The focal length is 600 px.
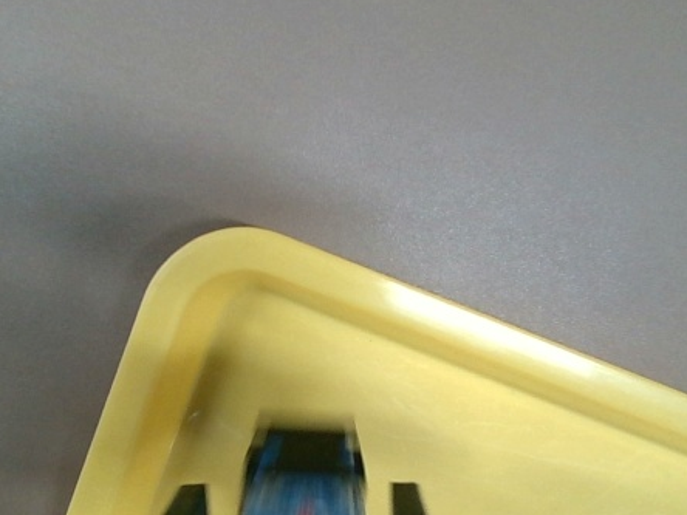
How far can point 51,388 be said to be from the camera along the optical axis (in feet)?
0.754

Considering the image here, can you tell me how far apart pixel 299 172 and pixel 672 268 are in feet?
0.492

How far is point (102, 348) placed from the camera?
23.0cm

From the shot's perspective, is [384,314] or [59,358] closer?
[384,314]

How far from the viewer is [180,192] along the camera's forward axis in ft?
0.747

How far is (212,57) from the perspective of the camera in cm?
22.6

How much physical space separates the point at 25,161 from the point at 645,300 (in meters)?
0.245

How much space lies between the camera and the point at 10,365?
22.9 cm

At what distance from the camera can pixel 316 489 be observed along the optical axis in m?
0.152

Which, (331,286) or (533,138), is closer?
(331,286)

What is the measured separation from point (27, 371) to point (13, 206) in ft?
0.211

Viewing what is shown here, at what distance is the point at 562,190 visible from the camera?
0.761ft

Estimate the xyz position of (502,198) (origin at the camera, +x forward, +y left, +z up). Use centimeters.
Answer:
(23.1, -6.1, 2.2)

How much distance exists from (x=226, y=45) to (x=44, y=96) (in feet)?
0.232

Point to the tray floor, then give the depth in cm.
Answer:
(489, 401), 23.4 cm

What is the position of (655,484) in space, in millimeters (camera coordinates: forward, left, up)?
(238, -127, -93)

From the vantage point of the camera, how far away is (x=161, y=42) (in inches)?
8.87

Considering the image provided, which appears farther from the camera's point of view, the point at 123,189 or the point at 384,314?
the point at 123,189
